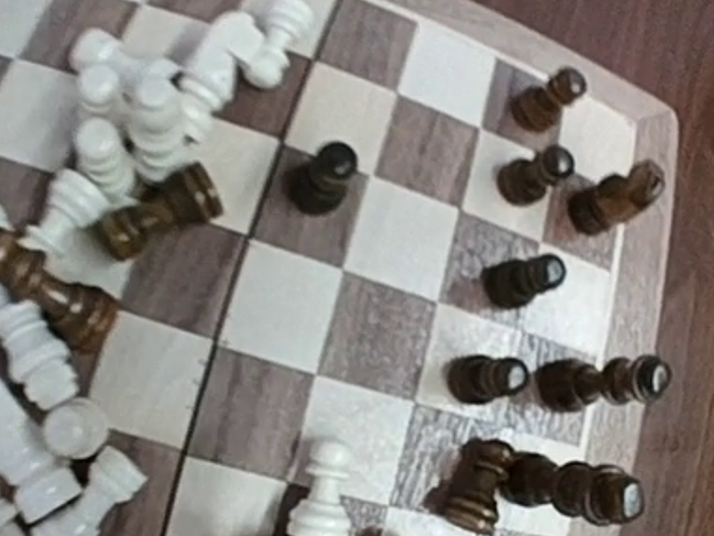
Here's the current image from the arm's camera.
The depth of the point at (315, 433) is 6.6in.
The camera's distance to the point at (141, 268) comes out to 6.5in.
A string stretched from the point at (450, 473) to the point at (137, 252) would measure 4.2in.
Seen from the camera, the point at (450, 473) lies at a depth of 6.9in.
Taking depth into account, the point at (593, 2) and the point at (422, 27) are 4.5in apart.
